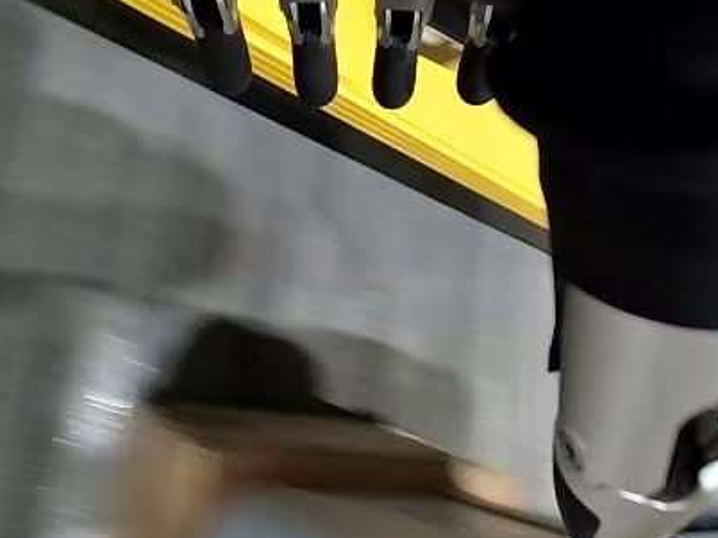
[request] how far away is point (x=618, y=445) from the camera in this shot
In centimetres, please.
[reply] I'd estimate 10.1 centimetres.
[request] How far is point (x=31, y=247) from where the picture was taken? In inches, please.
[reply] 18.1 inches from the camera.
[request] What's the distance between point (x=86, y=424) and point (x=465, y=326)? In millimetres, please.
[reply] Roughly 488 millimetres.
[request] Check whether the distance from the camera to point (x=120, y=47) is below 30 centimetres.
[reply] no
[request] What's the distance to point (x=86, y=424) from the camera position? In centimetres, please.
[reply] Looks like 48.2 centimetres.
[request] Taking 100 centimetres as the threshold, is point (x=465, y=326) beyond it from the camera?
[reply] no
